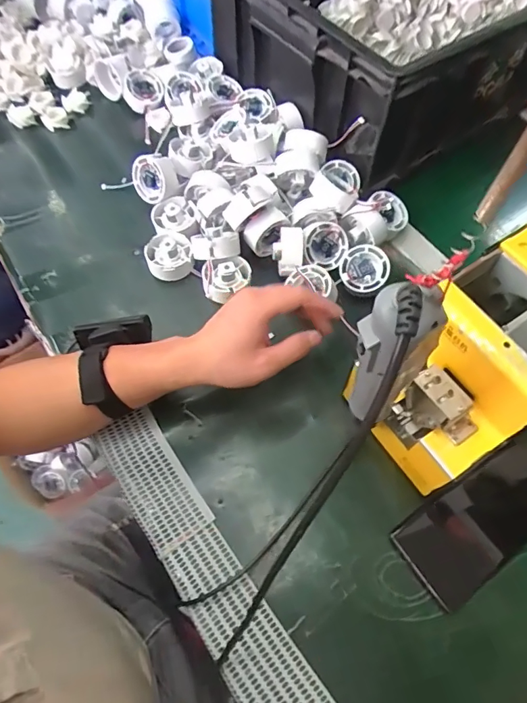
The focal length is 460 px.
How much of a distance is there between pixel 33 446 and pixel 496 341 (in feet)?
1.341

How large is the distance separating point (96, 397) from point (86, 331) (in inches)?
3.28

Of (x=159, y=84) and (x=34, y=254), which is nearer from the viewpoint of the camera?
(x=34, y=254)

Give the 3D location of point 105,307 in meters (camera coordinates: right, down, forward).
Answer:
(-0.187, -0.052, 0.544)

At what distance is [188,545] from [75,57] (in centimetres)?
70.9

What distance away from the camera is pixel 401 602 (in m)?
0.386

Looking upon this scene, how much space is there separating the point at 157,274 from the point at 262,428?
0.717 ft

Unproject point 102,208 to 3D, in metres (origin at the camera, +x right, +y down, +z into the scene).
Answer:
(-0.215, -0.190, 0.613)

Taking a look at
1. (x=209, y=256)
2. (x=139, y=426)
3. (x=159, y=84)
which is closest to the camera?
(x=139, y=426)

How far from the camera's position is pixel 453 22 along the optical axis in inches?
27.38

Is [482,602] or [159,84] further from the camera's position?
[159,84]

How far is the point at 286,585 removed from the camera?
0.389 meters

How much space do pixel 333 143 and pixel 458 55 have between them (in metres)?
0.156

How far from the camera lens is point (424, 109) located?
1.755ft

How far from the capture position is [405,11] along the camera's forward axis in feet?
2.224

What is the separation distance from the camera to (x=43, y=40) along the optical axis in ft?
2.518

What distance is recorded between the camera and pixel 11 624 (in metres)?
0.282

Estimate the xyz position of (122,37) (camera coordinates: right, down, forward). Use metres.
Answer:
(-0.234, -0.521, 0.764)

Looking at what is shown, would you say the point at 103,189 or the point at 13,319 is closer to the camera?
the point at 103,189

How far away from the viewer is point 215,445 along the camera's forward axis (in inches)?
17.34

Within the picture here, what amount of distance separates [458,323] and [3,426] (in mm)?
399

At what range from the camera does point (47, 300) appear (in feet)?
1.706

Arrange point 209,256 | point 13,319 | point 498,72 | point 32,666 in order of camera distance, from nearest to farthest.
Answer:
point 32,666 < point 209,256 < point 498,72 < point 13,319
